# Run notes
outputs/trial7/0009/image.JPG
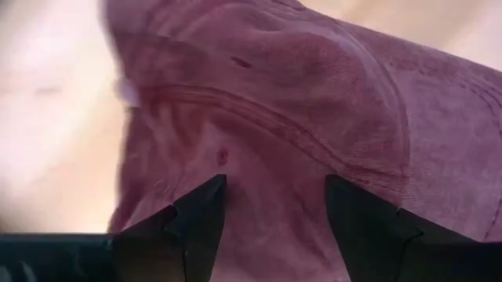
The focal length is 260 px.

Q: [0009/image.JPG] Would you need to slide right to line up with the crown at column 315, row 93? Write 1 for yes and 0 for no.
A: 1
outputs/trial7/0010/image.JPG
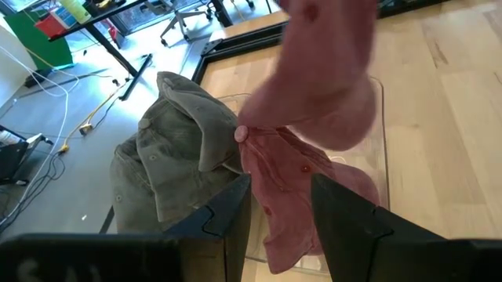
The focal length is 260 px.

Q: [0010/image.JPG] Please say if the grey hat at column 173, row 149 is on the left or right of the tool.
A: Left.
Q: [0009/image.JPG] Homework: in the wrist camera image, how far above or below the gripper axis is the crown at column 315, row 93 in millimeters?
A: 34 mm up.
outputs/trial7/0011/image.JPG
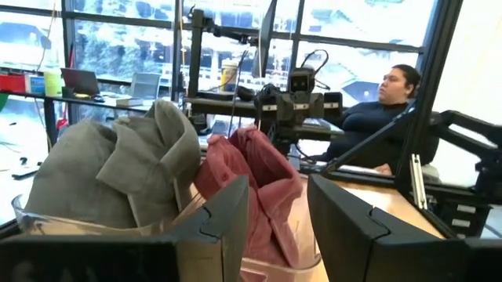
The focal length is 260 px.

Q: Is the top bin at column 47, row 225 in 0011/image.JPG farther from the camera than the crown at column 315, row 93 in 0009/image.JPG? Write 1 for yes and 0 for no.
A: 1
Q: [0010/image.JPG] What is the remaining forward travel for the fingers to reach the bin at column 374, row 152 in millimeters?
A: Around 265 mm.
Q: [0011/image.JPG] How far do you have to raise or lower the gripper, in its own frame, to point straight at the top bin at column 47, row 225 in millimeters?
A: 109 mm down.
